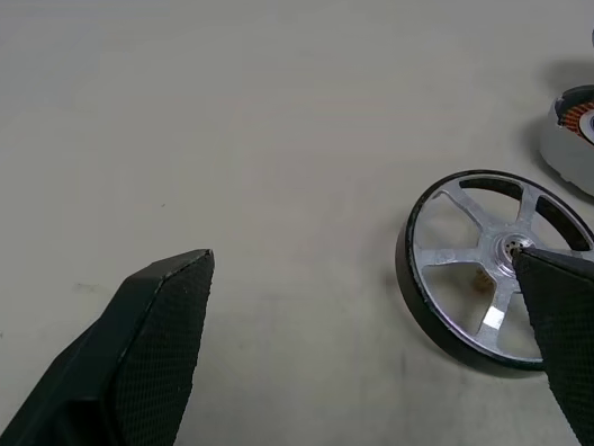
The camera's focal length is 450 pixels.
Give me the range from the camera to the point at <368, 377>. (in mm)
Roughly 151 millimeters.

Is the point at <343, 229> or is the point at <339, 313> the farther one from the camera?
The point at <343, 229>.

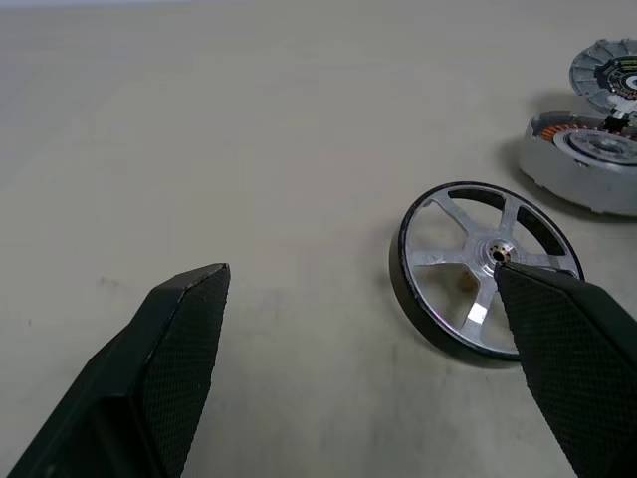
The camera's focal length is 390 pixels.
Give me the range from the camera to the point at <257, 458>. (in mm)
Roughly 118 millimeters.

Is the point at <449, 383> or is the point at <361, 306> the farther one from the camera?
The point at <361, 306>.

